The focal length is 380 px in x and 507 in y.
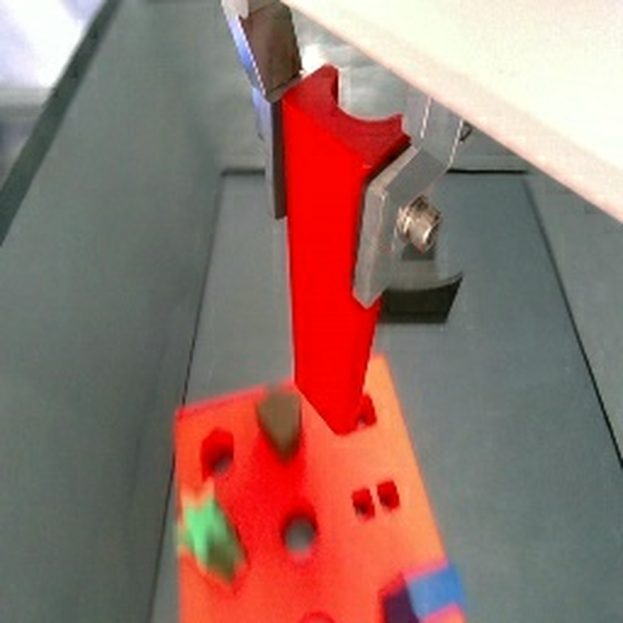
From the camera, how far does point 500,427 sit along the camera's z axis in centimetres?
43.6

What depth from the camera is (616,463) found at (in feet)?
1.37

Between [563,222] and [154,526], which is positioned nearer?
[154,526]

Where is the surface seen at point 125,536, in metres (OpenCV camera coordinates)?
(-0.169, 0.157, 0.356)

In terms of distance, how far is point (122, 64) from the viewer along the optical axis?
1.703 ft

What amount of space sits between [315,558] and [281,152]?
0.926ft

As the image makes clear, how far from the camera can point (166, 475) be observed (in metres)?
0.40

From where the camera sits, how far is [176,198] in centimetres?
52.9

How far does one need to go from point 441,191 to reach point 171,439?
0.48 meters

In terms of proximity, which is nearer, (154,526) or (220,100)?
(154,526)

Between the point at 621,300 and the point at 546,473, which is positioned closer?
the point at 546,473

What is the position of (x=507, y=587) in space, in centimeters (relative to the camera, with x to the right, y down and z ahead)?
(19.7, 19.9, 36.5)

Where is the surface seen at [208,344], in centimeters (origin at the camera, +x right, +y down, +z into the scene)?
(-12.3, 2.9, 49.0)

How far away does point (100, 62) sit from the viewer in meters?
0.49

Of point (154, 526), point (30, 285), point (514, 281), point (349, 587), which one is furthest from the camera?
point (514, 281)

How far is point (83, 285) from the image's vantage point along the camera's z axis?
39.3 cm

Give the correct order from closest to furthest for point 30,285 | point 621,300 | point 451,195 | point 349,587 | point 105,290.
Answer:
point 349,587 < point 30,285 < point 105,290 < point 621,300 < point 451,195

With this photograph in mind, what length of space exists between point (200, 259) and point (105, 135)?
0.530 feet

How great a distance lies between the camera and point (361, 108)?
606mm

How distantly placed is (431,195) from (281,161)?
515mm

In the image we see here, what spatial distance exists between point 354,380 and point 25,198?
0.36m

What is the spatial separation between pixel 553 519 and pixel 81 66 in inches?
26.72

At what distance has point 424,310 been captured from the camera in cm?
47.9
